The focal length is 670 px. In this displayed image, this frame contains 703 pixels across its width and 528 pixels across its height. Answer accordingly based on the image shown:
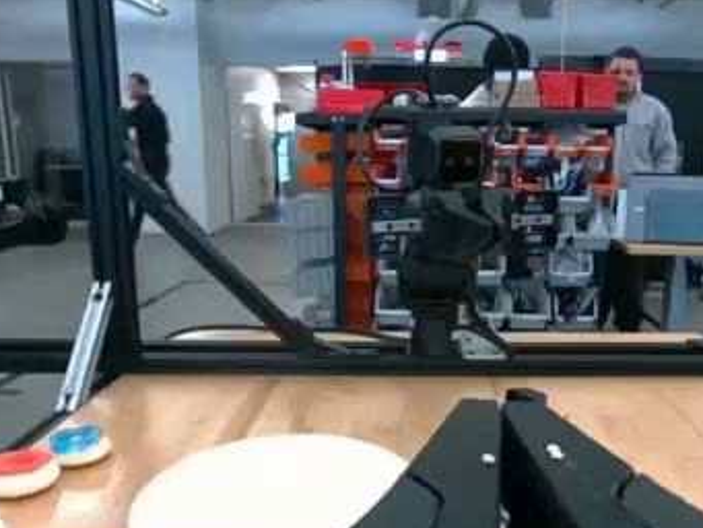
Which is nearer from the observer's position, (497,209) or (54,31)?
(497,209)

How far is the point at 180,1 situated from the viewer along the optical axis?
5.021 meters

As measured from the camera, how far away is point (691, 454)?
531 millimetres

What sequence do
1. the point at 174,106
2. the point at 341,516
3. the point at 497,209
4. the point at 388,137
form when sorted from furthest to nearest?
1. the point at 174,106
2. the point at 388,137
3. the point at 497,209
4. the point at 341,516

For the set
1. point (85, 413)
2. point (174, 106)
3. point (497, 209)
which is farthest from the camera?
point (174, 106)

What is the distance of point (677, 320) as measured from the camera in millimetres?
2340

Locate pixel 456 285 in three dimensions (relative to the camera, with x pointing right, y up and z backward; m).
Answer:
(0.118, -0.024, -0.736)

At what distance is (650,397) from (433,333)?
244 millimetres

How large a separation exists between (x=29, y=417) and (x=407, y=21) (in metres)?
3.621

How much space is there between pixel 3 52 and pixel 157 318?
2.862 metres

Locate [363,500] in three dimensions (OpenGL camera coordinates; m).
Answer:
(0.010, -0.169, -0.473)

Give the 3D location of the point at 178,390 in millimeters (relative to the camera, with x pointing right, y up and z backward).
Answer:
(-179, -134, -723)

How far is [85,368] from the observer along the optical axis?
70.1 cm

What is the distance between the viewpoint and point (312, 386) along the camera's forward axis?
722mm

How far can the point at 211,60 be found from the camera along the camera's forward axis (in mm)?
5129

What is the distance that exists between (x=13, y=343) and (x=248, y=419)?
36.0cm

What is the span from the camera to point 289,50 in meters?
5.076

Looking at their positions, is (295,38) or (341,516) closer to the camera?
(341,516)

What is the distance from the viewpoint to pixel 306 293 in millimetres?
2780

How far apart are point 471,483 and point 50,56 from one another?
220.13 inches

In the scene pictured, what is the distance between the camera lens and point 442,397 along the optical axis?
2.231ft

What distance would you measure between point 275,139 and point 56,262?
5.805 ft

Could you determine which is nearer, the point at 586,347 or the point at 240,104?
the point at 586,347
